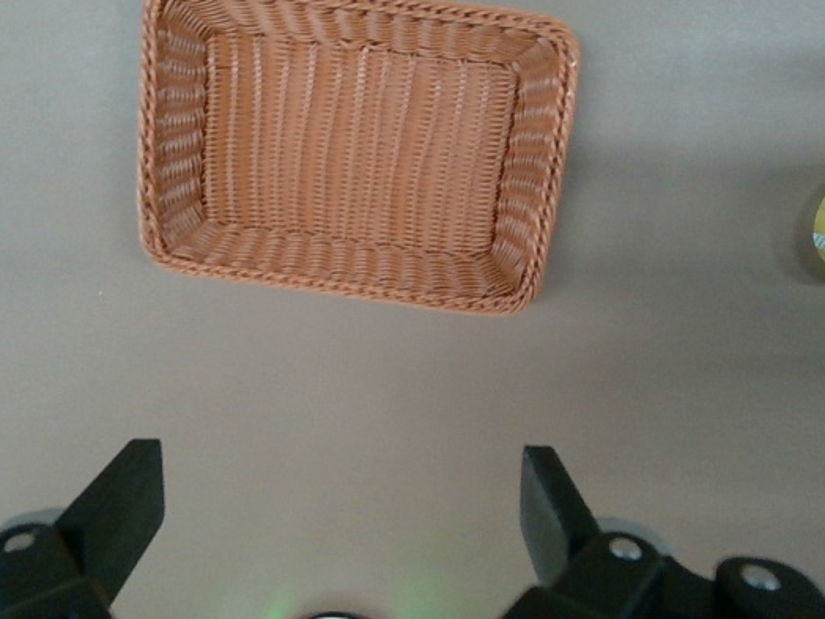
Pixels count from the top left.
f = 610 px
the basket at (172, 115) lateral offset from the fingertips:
167 millimeters to the left
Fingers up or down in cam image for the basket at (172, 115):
Up
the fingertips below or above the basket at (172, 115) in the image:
Below
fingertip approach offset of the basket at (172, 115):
365 millimeters
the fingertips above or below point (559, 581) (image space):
Above
